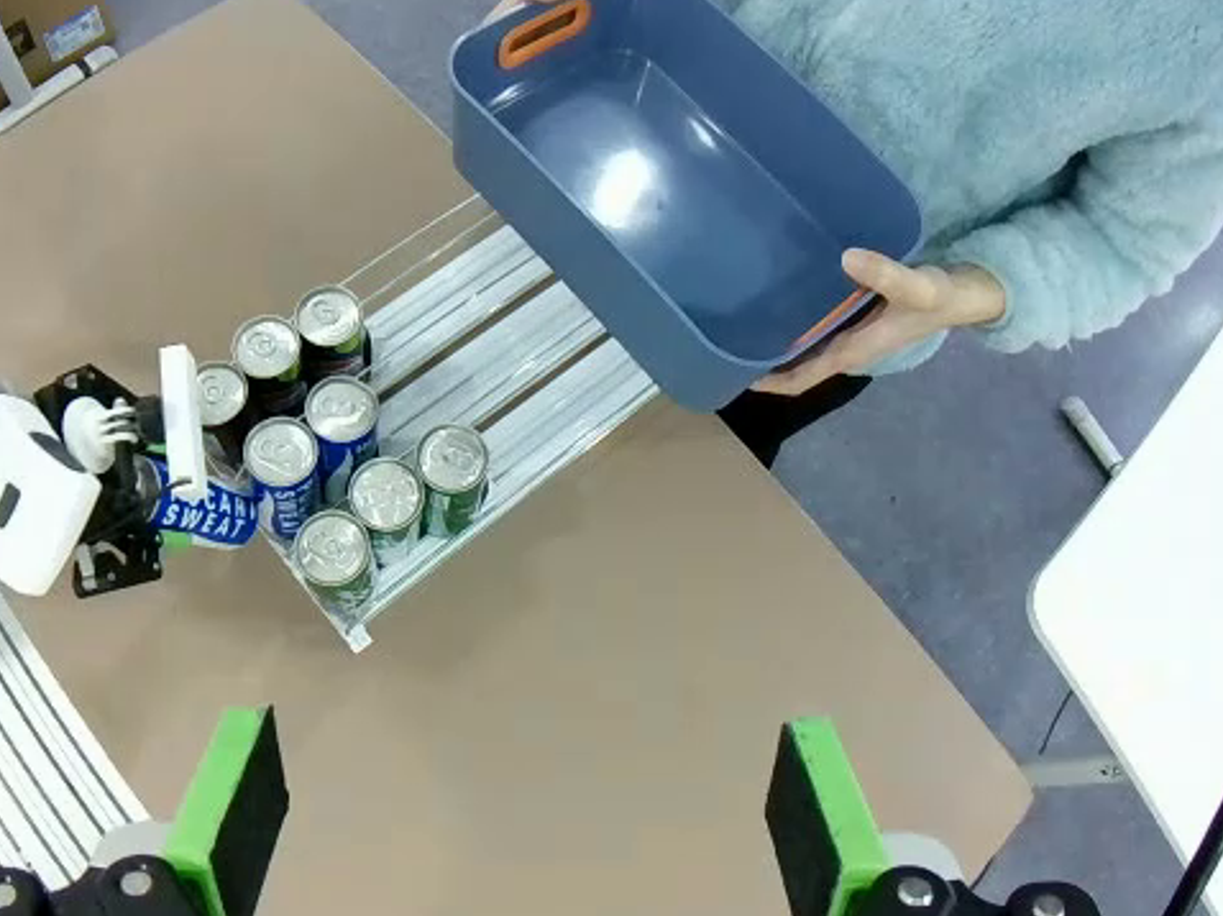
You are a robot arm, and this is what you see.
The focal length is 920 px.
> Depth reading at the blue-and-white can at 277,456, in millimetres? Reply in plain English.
Its depth is about 621mm.
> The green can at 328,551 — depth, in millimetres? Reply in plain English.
607mm from the camera.
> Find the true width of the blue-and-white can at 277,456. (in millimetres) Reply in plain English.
44mm or so.
